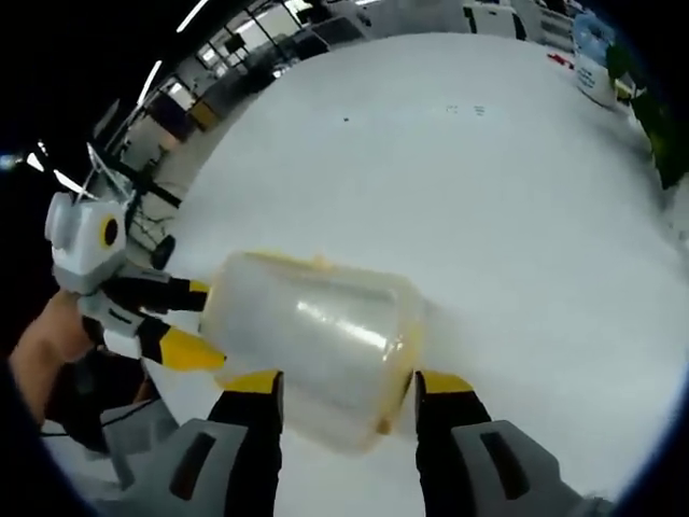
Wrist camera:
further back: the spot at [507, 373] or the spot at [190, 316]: the spot at [190, 316]
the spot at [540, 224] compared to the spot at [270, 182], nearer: the spot at [540, 224]
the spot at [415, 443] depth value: 5in
